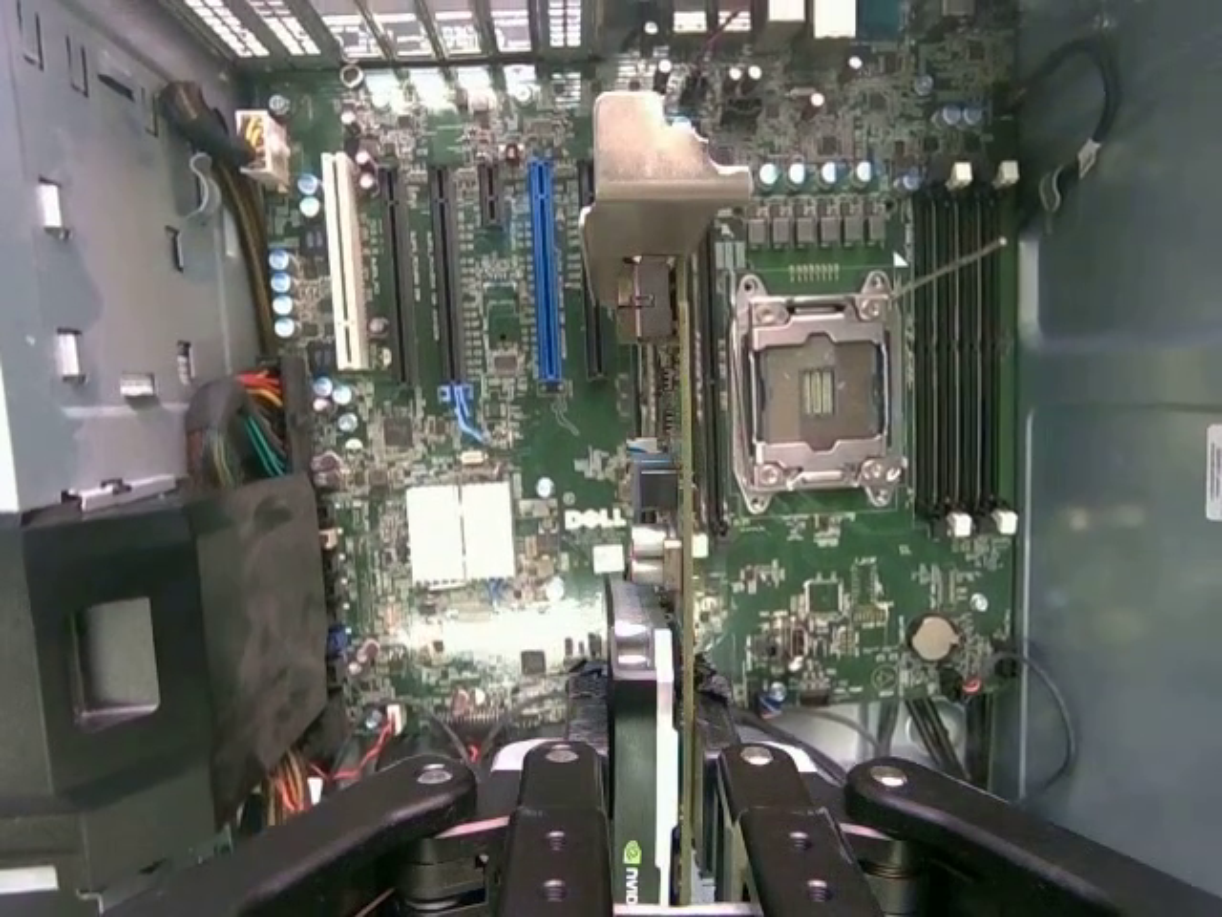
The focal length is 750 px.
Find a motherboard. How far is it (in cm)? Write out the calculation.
Pixel: (489, 415)
Opposite edges: (313, 388), (1013, 344)
Apparent size = √((1013 − 313)² + (388 − 344)²) = 701 px
Real size ≈ 30.3 cm
Distance from the camera = focal length × real size ÷ apparent size = 750 × 30.3 ÷ 701 = 32.4 cm
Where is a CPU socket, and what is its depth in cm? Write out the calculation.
Pixel: (812, 363)
Opposite edges: (814, 294), (819, 487)
Apparent size = √((819 − 814)² + (487 − 294)²) = 193 px
Real size ≈ 8.3 cm
Distance from the camera = focal length × real size ÷ apparent size = 750 × 8.3 ÷ 193 = 32.3 cm
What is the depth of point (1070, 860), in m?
0.081
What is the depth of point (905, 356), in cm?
32.9
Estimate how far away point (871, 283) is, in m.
0.325
